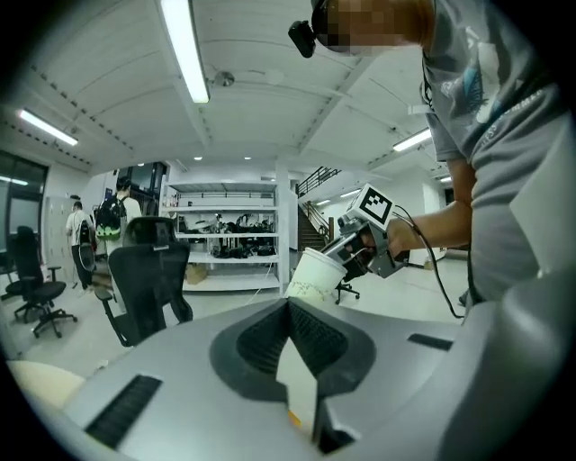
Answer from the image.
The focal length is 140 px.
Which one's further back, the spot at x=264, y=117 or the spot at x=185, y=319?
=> the spot at x=264, y=117
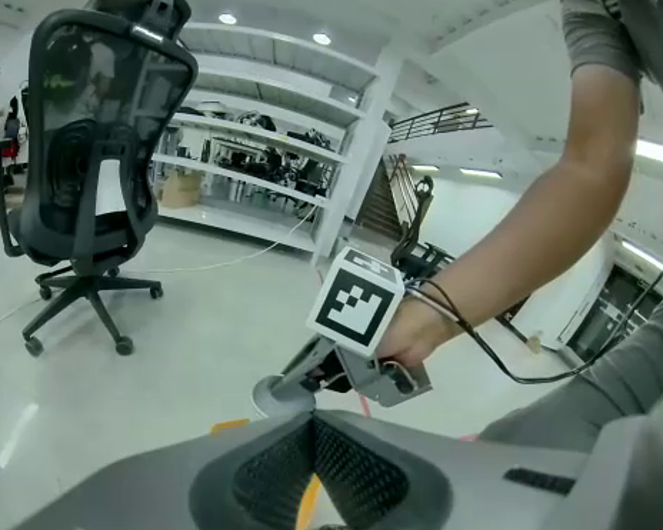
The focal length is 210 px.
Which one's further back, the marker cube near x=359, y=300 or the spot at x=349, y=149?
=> the spot at x=349, y=149
